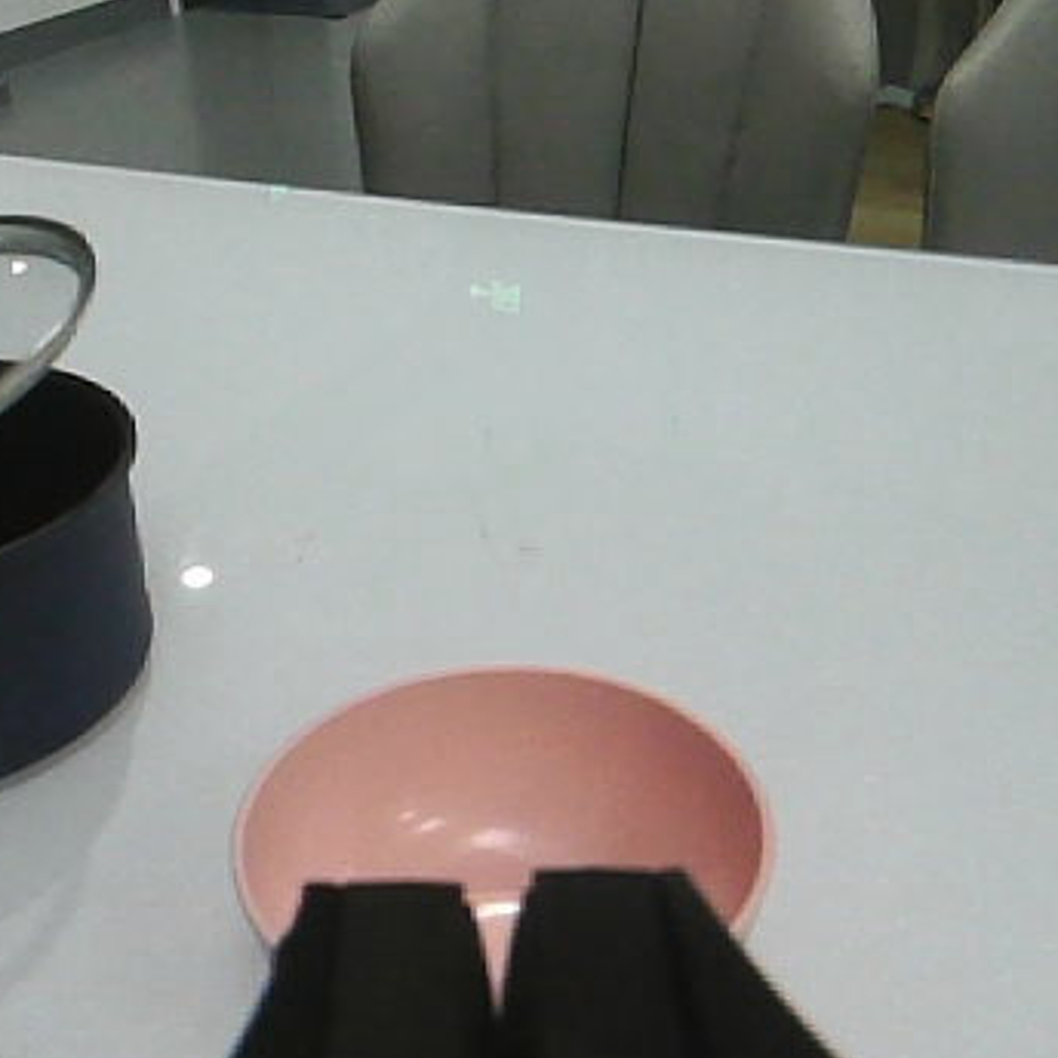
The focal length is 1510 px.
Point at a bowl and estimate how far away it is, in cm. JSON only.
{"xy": [481, 779], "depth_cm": 43.8}
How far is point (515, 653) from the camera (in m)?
0.544
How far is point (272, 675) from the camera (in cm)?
53.6
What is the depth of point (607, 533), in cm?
61.8
